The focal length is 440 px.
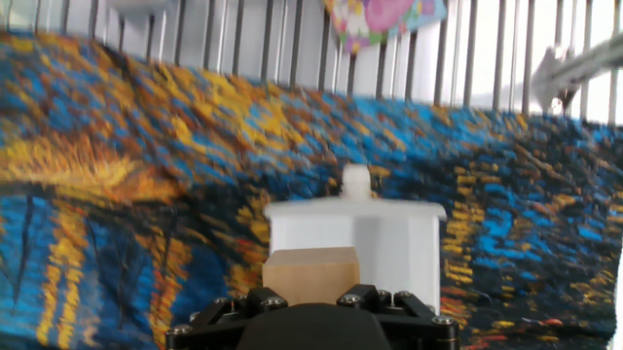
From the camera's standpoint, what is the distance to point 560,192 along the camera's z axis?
60.1 centimetres

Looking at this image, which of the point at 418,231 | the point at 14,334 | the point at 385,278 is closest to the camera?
the point at 418,231

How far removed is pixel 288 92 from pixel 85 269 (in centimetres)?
36.2

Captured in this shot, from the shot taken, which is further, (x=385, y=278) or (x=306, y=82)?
(x=306, y=82)

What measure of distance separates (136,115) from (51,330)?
30.7cm

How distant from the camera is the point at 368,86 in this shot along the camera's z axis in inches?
24.01

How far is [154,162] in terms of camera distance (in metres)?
0.594

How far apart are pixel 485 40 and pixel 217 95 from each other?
37.9 centimetres

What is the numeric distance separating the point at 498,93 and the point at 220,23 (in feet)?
1.305

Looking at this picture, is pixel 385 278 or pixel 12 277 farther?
pixel 12 277

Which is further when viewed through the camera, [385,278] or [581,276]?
[581,276]

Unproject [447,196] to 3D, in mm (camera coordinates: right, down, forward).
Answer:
(180, 21, 601)

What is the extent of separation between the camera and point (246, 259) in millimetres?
590

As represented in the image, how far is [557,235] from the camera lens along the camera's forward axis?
59.8 cm

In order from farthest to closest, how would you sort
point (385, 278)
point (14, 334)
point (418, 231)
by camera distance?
point (14, 334), point (385, 278), point (418, 231)

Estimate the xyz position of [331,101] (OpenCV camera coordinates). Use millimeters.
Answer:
(22, -110, 605)

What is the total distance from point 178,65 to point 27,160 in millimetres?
240

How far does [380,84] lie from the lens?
61.0cm

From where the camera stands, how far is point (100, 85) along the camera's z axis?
1.953 ft

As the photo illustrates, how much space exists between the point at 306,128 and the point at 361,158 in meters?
0.087

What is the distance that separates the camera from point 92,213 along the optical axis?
59.3cm

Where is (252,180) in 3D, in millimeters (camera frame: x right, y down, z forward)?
(-86, -2, 599)

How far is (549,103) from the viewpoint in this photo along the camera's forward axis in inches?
23.87
